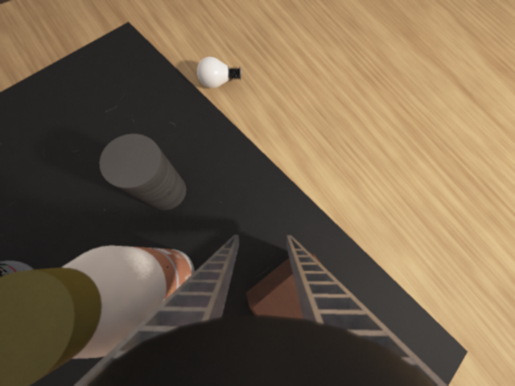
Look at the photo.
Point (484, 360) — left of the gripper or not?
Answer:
nope
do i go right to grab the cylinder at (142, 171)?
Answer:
nope
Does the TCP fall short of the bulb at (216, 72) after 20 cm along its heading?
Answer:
nope
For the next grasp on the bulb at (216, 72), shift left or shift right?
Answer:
It's left for the bulb at (216, 72).
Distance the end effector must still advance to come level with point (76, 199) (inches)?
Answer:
Point (76, 199) is 1.1 in ahead.
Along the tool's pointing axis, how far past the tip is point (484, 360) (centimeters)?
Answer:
Something like 0.9 cm.
